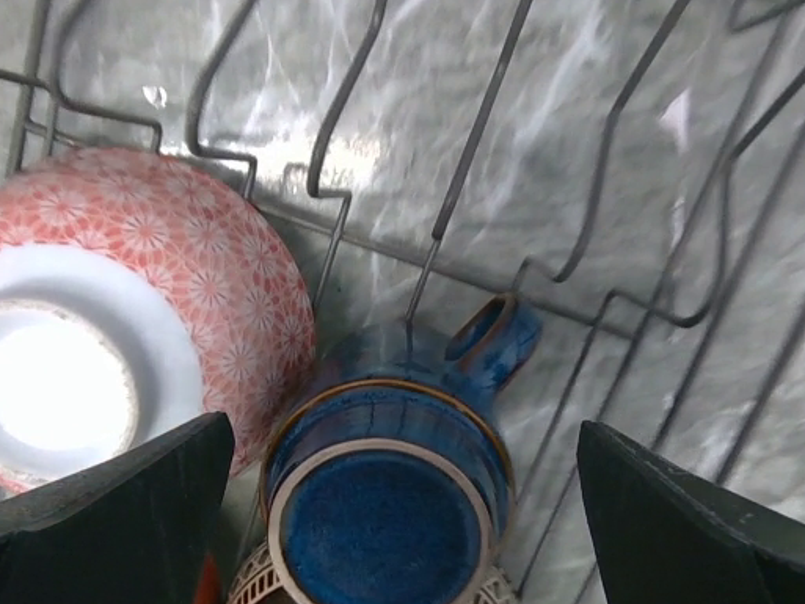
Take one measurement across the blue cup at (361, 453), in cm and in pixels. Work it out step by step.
Actual span ≈ 5.8 cm
Endpoints: (273, 440), (512, 477)
Span in the image = √((512 - 273)² + (477 - 440)²) = 242 px
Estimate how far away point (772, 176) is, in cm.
21.5
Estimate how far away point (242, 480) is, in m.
0.243
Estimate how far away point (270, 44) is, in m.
0.201
